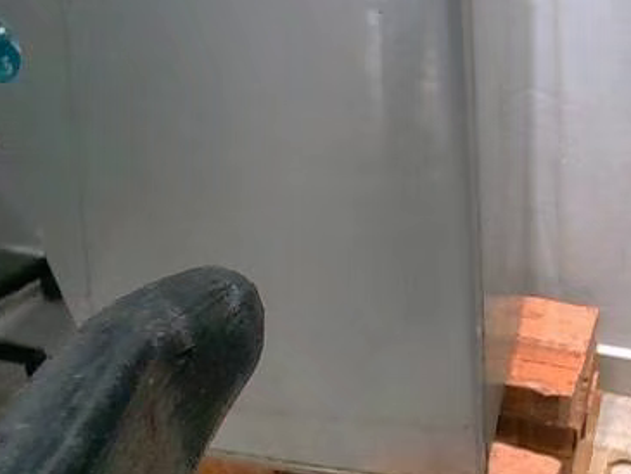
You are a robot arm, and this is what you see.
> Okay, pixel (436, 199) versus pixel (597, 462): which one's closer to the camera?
pixel (436, 199)
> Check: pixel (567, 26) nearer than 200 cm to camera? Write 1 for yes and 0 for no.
1
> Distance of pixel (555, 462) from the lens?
75.8 cm
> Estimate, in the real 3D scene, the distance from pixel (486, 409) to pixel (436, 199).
25.2 cm
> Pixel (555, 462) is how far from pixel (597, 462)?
26.6 cm
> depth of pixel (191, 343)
7.9 cm
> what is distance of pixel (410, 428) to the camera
69.6 cm
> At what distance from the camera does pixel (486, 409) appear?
67.9 cm
